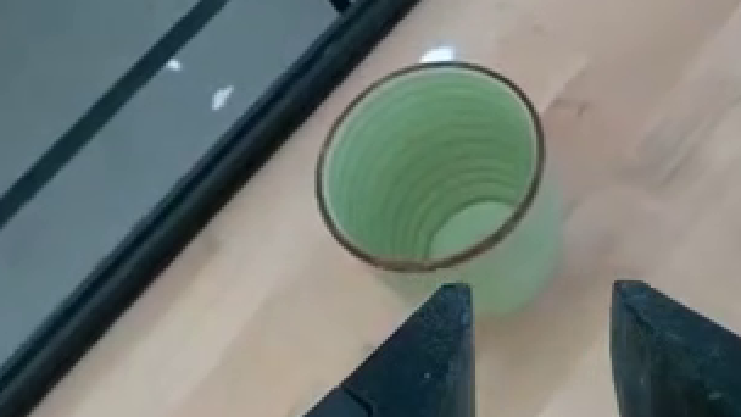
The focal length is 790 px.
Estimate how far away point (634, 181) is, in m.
0.381
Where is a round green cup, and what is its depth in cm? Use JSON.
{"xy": [437, 196], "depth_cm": 36.2}
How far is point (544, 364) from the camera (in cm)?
34.9
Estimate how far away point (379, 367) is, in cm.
7.9
